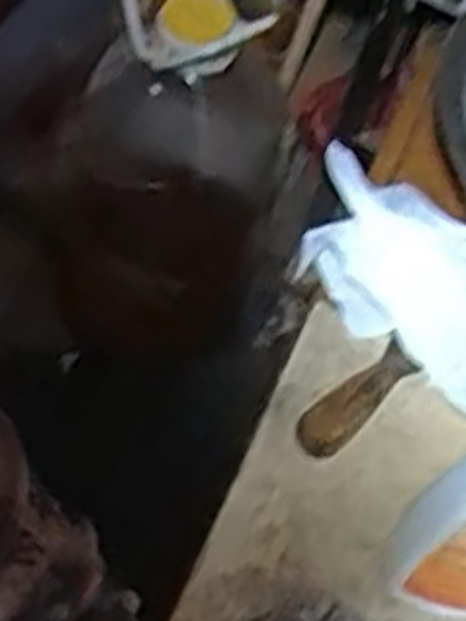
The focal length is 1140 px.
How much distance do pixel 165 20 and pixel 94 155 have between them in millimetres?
365

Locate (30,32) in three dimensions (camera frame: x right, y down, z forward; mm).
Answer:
(-292, -400, 1601)

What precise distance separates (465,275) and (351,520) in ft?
0.56

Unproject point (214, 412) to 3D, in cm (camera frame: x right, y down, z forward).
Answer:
(-2.8, 14.7, 168.3)

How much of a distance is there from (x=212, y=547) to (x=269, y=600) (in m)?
0.04

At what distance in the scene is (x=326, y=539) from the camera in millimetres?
681

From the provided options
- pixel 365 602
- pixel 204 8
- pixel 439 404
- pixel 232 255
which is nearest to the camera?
pixel 365 602

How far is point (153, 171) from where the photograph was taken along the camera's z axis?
4.929ft

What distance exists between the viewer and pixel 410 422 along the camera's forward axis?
0.73m

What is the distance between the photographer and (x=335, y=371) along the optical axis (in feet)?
2.34

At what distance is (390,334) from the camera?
0.75 m

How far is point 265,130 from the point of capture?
4.890 feet

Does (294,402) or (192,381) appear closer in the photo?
(294,402)

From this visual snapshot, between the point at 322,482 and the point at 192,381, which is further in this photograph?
the point at 192,381

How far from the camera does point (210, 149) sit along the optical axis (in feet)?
4.66

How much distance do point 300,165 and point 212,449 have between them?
448 mm

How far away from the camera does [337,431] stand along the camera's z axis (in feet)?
2.22

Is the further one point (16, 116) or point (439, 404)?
point (16, 116)

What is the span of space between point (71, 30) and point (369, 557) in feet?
3.56

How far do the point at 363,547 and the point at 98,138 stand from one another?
976 mm

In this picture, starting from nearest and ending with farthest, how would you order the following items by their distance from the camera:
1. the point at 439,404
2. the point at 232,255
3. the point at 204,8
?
the point at 439,404 → the point at 204,8 → the point at 232,255

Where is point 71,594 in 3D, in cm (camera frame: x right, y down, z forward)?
(-4.5, 7.8, 32.2)

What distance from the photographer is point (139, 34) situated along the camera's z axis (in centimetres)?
123.3
